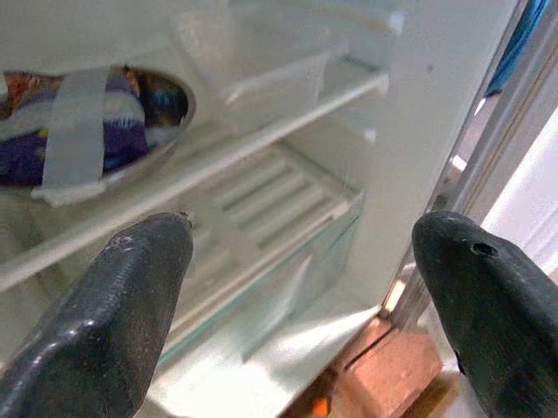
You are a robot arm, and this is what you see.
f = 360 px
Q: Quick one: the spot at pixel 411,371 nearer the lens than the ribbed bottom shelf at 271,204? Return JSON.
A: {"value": false}
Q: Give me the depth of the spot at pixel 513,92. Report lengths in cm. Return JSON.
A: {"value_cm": 29}
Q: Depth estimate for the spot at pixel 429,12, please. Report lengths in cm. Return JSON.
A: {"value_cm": 30}
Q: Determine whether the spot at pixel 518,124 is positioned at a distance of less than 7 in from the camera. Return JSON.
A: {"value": false}
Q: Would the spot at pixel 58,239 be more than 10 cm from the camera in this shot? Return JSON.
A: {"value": true}
